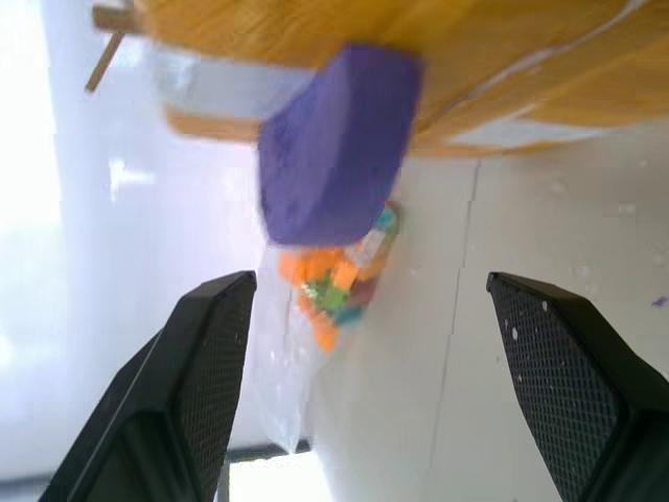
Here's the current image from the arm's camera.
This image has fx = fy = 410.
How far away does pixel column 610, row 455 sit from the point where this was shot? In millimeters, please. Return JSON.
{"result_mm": 61}
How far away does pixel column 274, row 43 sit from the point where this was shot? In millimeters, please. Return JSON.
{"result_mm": 74}
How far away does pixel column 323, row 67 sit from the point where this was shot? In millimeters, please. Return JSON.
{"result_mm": 79}
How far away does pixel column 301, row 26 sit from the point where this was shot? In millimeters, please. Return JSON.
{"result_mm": 68}
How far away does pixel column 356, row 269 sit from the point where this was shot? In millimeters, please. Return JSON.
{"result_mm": 399}
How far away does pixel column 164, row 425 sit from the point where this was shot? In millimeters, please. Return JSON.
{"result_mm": 60}
